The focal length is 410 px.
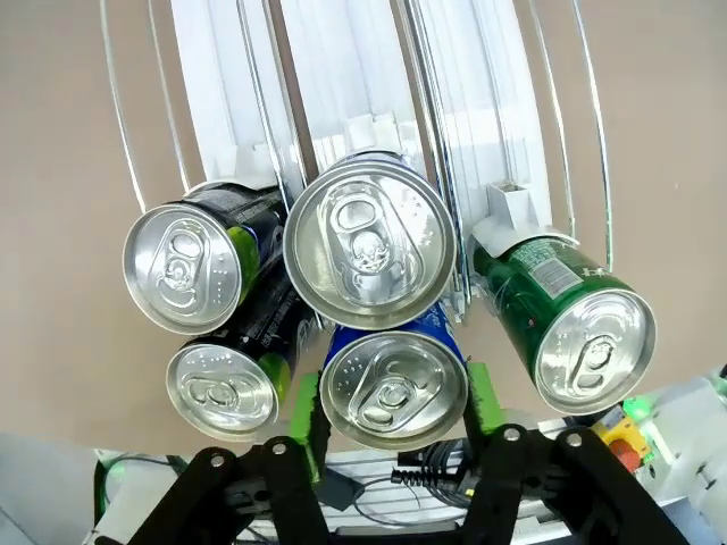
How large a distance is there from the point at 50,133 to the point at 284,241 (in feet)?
0.920

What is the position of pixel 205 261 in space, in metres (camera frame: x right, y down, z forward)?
(-0.058, -0.006, 0.144)

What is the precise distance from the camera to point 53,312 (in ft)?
0.997

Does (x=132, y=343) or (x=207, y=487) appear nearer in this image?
(x=207, y=487)

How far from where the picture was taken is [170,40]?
8.77 inches

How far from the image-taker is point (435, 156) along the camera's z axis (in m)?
0.238

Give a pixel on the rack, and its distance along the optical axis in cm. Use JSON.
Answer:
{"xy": [352, 68], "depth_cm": 22.3}

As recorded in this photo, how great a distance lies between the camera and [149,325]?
0.299m

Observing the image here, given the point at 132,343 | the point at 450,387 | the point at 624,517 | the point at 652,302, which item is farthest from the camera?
the point at 132,343

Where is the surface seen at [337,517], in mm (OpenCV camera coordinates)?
(-39, 373, 566)

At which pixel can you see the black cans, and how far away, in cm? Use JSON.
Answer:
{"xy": [186, 267], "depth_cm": 14.4}

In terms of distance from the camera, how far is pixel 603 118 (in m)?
0.227

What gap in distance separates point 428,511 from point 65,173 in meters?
0.622

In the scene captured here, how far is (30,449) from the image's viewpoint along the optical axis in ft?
5.430

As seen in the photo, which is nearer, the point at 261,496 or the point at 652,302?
the point at 261,496

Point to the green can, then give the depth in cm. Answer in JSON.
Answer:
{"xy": [591, 346], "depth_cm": 12.6}

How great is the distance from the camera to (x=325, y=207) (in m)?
0.118

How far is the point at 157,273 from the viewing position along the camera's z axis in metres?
0.146

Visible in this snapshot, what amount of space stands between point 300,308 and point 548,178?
17.5cm

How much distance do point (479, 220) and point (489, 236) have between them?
0.107ft
